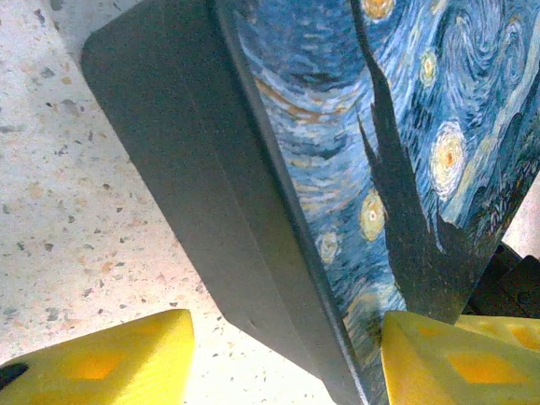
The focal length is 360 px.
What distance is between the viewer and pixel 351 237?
0.078 metres

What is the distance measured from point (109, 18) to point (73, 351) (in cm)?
9.3

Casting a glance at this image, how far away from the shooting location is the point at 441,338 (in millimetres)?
73

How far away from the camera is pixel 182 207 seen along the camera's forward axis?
109 millimetres

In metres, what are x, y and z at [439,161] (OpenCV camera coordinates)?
(0.049, -0.012, 0.102)

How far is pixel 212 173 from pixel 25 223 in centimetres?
6.0

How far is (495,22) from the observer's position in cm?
11.5

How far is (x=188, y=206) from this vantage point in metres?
0.104

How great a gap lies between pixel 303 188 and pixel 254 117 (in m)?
0.016

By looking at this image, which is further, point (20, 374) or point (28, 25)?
point (28, 25)

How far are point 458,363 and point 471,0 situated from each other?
0.097m

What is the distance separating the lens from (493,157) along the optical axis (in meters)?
0.132

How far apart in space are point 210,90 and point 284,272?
1.61 inches

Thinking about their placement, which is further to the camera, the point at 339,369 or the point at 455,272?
the point at 455,272

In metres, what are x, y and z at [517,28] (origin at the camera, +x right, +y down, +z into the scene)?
(0.091, -0.064, 0.129)

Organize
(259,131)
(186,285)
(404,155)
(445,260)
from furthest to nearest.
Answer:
(186,285) → (445,260) → (404,155) → (259,131)

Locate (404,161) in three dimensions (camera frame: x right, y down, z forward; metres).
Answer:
(0.033, -0.010, 0.089)

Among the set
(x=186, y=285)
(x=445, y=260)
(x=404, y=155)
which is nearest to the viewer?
(x=404, y=155)

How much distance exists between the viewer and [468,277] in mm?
132

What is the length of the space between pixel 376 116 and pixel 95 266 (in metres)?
0.095

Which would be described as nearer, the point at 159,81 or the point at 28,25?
the point at 159,81

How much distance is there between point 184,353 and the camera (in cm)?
8.8

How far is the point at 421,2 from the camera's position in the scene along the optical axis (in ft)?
0.274
